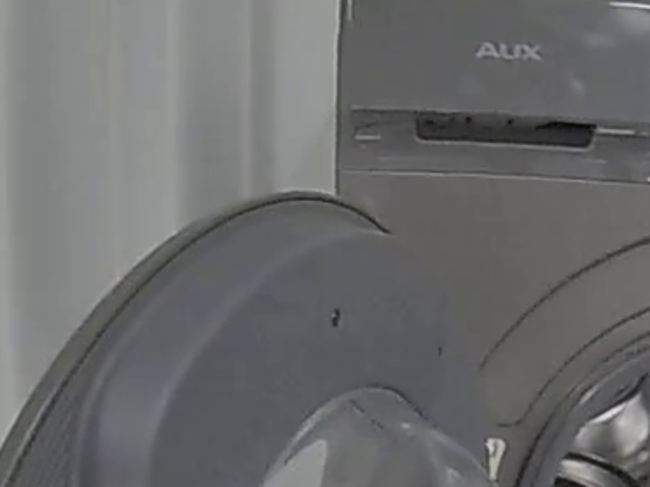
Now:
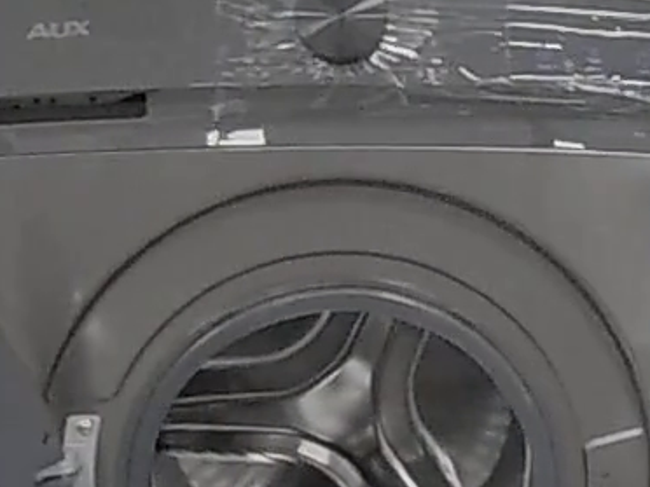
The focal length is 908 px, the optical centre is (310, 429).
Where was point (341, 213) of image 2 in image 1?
out of view
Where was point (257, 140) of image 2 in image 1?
out of view
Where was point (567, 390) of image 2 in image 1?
out of view
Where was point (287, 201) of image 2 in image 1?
out of view
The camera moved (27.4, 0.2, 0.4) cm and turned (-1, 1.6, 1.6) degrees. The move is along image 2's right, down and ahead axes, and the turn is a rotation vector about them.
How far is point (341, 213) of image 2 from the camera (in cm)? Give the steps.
Match in image 1: out of view, so can't triangulate
Estimated depth ≈ 60.3 cm
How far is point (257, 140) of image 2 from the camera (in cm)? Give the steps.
Match in image 1: out of view, so can't triangulate
Estimated depth ≈ 58.1 cm
